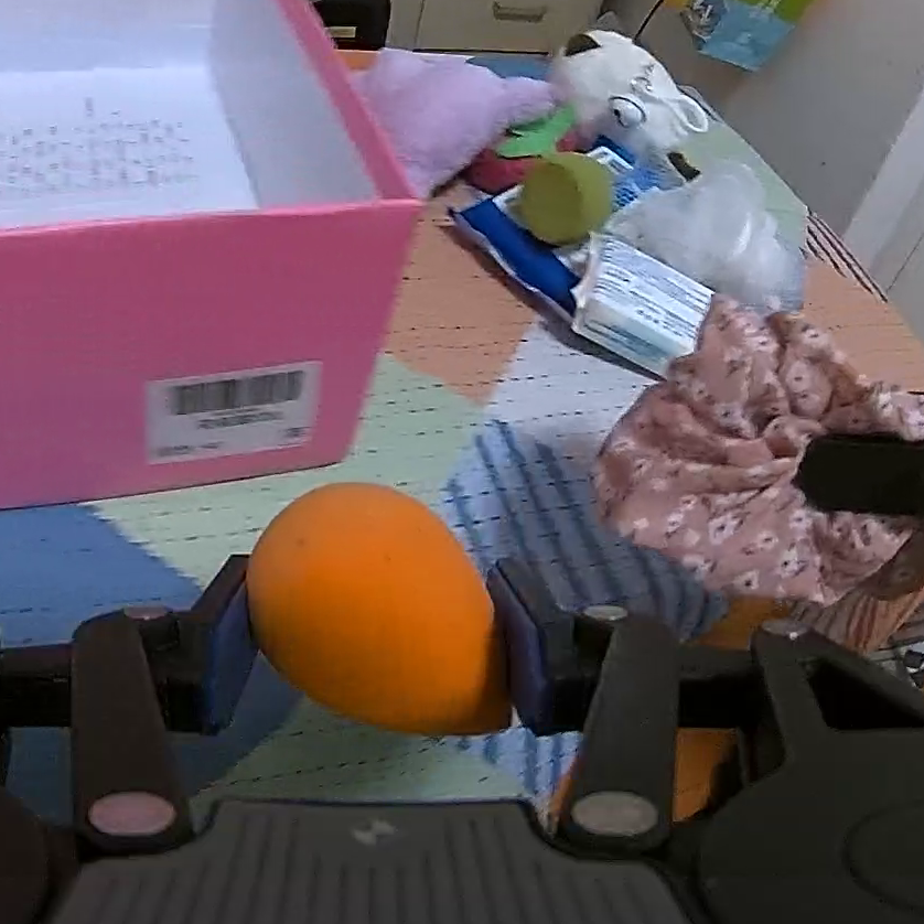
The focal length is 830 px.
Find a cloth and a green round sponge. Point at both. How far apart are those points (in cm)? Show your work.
Cloth: at (743, 453), depth ≈ 19.6 cm
Green round sponge: at (567, 201), depth ≈ 32.7 cm
Difference in the image plane ≈ 9.4 cm
Depth difference = 32.7 - 19.6 = 13.1 cm
Total distance = √(difference in the image plane² + depth difference²) = √(9.4² + 13.1²) = 16.1 cm
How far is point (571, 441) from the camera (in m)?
0.302
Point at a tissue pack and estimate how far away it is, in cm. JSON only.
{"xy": [644, 303], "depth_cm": 31.6}
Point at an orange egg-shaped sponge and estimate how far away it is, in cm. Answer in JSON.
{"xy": [375, 603], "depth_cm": 12.7}
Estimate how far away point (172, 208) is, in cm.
34.0
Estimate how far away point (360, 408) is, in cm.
25.0
